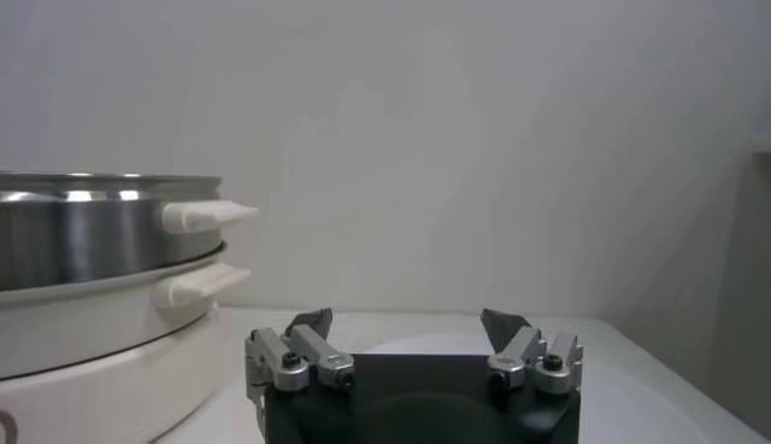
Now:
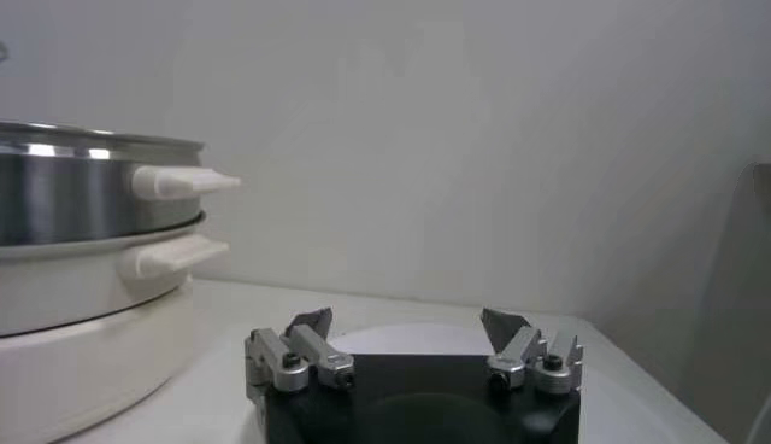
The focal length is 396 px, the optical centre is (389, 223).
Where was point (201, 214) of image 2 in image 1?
[223, 243]
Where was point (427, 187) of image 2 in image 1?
[435, 201]
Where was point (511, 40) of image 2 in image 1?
[505, 54]
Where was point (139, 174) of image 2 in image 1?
[167, 211]
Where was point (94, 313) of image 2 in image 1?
[132, 342]
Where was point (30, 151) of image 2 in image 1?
[69, 198]
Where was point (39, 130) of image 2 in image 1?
[76, 179]
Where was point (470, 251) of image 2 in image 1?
[482, 260]
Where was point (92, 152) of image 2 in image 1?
[123, 194]
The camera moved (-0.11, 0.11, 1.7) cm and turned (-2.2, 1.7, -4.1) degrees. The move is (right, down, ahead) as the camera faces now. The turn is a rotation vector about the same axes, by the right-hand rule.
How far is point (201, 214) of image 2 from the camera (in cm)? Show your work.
Match in image 1: (223, 243)
Lens distortion: small
Without the rotation = (223, 243) rotated by (2.2, -1.7, 4.1) degrees = (209, 215)
Disparity in x = 209 − 201 = 8 px, too small to triangulate
Depth by eye ≈ 36.5 cm
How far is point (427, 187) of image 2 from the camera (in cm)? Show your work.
Match in image 1: (435, 201)
Lens distortion: small
Without the rotation = (435, 201) rotated by (2.2, -1.7, 4.1) degrees = (425, 189)
Disparity in x = 425 − 427 = -2 px, too small to triangulate
Depth by eye ≈ 61.5 cm
